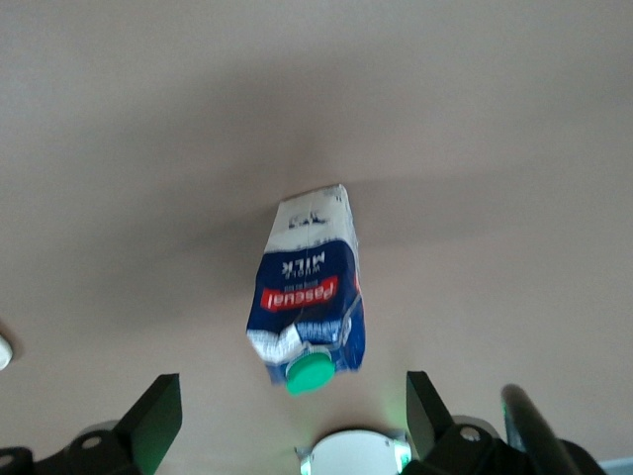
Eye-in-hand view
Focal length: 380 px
The camera depth at the point at [287, 265] is 30.0 centimetres.
For the point at [137, 218] versus the carton seen at [312, 297], closer to the camera is the carton seen at [312, 297].
As for the point at [579, 83] and the point at [82, 435], the farther away is the point at [579, 83].
